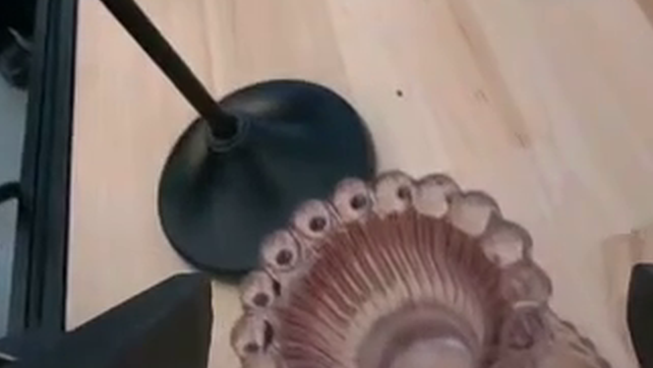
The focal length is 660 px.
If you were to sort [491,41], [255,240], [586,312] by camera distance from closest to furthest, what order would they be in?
1. [586,312]
2. [255,240]
3. [491,41]

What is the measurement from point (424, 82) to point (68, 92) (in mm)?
141

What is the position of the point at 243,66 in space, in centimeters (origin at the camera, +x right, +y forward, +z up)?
(-2.9, 23.7, 4.2)

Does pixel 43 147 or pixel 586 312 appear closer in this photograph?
pixel 586 312

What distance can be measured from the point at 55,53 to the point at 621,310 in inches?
9.20

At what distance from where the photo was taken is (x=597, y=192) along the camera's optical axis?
0.171 metres

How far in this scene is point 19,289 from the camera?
0.217 meters

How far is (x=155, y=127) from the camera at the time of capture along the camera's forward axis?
0.236 m

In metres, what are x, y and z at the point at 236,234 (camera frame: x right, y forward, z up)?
(-0.025, 0.187, -0.014)

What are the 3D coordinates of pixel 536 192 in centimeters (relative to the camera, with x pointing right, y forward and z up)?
(5.7, 17.6, -0.2)

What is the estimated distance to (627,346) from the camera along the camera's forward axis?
14.9 centimetres

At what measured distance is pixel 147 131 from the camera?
23.6 centimetres

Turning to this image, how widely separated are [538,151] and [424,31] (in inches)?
2.40

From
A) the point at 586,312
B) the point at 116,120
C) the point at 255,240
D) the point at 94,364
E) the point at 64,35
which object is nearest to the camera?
the point at 94,364

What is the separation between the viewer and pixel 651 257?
15.7 centimetres

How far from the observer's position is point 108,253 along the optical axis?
0.703 feet

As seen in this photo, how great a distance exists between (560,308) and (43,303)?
0.155 meters

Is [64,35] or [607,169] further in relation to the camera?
[64,35]

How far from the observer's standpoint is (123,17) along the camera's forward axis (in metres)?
0.145

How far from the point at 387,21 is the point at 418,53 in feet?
0.065

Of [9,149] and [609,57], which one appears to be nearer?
[609,57]

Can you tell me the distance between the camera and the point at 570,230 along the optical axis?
168 mm
